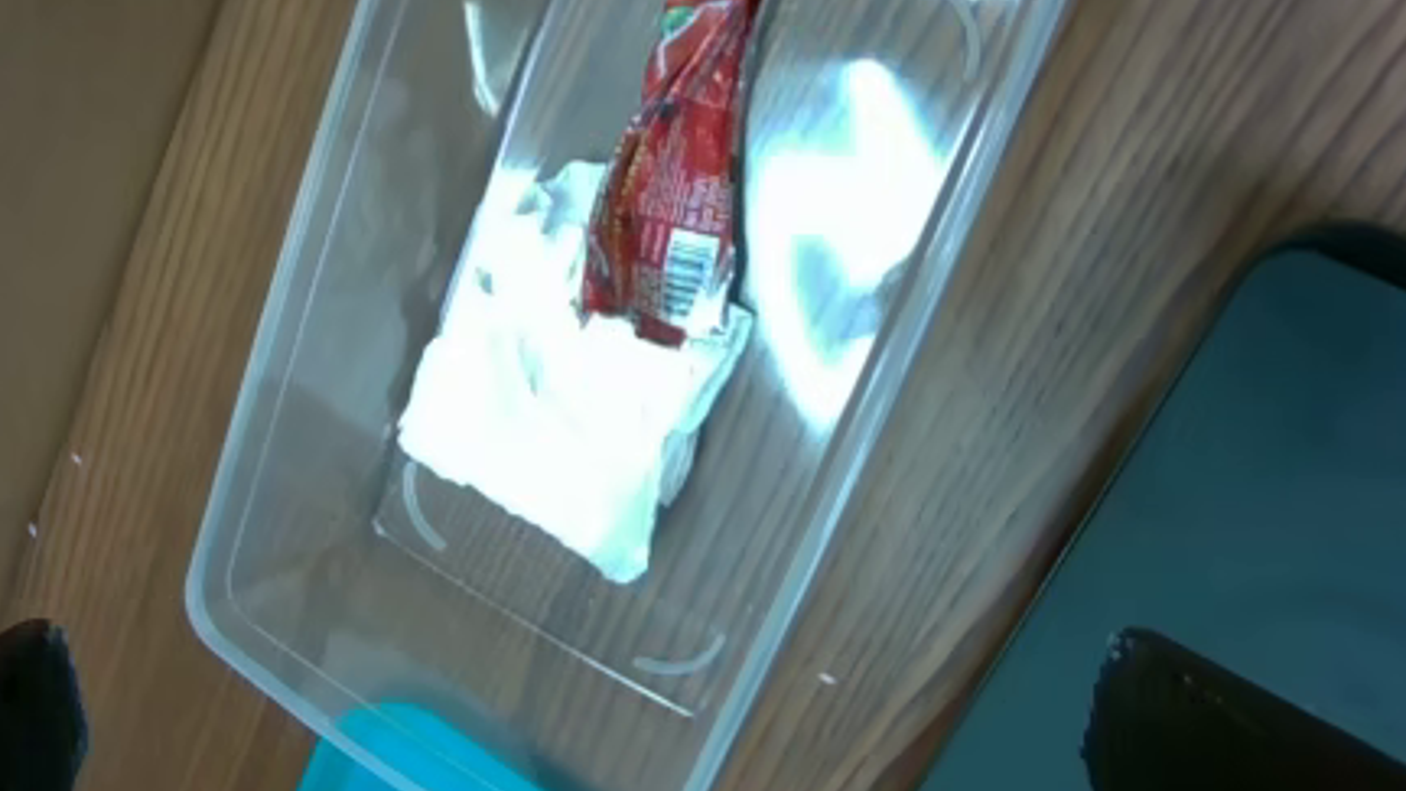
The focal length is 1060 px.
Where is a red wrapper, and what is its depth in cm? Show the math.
Pixel: (668, 154)
Edges: (619, 144), (741, 162)
Span in the image = sqrt((741 - 619)**2 + (162 - 144)**2) = 123 px
True span ~ 4.3 cm
Depth = focal length * true span / span in the image = 1060 * 4.3 / 123 = 37.1 cm
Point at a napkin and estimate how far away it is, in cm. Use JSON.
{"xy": [561, 395], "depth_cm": 38.7}
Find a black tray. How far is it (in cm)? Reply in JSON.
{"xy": [1309, 564], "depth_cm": 32.0}
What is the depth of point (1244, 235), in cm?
32.2
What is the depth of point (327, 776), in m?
0.47
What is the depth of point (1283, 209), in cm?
31.8
